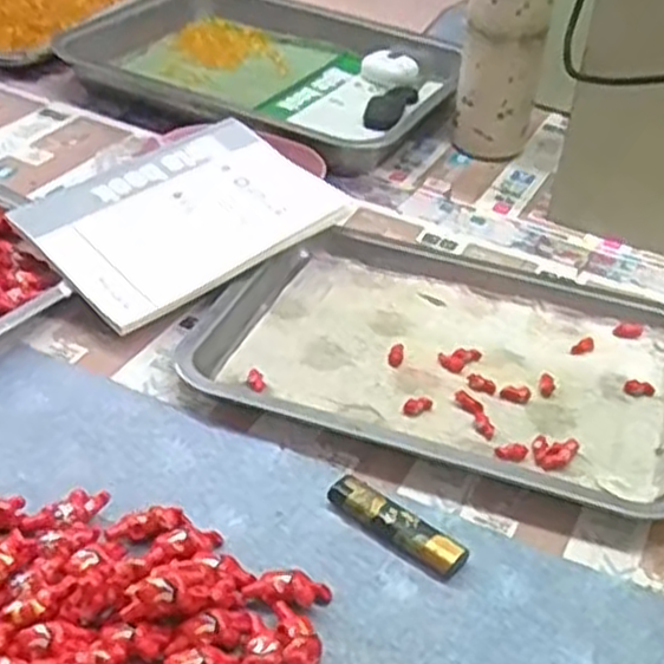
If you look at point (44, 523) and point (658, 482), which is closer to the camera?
point (44, 523)

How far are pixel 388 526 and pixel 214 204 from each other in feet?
0.947

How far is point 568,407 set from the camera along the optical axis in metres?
0.563

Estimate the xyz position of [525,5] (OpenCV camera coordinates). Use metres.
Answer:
(0.155, -0.260, 0.742)

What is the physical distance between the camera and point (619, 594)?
0.451 metres

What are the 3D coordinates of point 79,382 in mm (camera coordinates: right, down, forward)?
(-154, 31, 560)

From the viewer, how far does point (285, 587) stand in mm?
427

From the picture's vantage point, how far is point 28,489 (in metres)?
0.484

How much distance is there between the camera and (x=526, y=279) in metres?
0.679

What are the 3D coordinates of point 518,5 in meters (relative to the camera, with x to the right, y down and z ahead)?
(0.149, -0.259, 0.740)

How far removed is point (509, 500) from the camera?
1.634 feet

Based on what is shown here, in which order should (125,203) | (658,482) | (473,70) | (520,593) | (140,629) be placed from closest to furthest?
1. (140,629)
2. (520,593)
3. (658,482)
4. (125,203)
5. (473,70)

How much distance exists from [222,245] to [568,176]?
29.5cm

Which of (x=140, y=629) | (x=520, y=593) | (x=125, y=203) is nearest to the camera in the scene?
(x=140, y=629)

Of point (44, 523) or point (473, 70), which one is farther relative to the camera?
point (473, 70)

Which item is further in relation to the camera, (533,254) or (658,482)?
(533,254)

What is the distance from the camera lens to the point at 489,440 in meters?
0.538

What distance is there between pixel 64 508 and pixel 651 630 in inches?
11.79

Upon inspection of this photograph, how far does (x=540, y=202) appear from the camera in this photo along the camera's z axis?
773 millimetres

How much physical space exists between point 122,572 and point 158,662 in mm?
49

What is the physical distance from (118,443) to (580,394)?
0.285 metres

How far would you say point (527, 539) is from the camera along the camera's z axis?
477 mm

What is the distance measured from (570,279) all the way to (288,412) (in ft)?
0.880
